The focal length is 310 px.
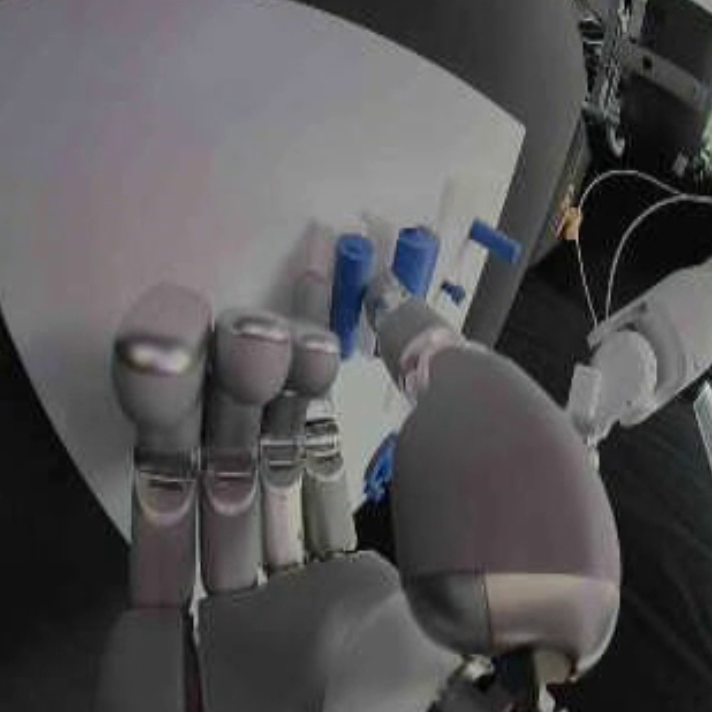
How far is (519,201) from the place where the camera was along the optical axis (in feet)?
1.200

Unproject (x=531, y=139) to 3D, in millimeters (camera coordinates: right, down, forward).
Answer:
(206, -207, 304)

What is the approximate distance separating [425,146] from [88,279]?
0.163m

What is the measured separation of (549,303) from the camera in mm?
2246

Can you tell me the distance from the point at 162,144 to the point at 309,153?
0.055m

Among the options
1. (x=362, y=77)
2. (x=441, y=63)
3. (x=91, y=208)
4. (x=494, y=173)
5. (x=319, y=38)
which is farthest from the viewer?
(x=494, y=173)

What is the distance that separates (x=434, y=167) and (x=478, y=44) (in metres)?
0.077

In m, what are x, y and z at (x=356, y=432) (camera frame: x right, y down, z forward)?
(0.000, 0.052, 0.263)

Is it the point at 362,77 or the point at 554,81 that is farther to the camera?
the point at 554,81

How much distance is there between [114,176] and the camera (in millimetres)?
64

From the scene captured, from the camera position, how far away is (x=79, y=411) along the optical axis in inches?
3.14

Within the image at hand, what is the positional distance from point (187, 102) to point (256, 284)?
2.39 inches

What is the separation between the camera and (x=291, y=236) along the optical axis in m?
0.122

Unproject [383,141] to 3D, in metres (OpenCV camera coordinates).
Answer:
(0.013, -0.081, 0.134)

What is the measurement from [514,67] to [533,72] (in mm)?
57

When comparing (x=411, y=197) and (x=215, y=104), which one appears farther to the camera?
(x=411, y=197)

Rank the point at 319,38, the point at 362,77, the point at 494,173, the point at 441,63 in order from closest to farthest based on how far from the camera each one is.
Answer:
the point at 319,38 → the point at 362,77 → the point at 441,63 → the point at 494,173

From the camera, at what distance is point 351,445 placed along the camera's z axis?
0.875 ft

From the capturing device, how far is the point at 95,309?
0.243 ft

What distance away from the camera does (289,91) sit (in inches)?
3.61

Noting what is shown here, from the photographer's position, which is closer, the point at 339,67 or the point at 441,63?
the point at 339,67

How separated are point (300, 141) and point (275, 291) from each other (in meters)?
0.050

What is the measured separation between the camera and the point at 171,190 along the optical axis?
7.9 cm
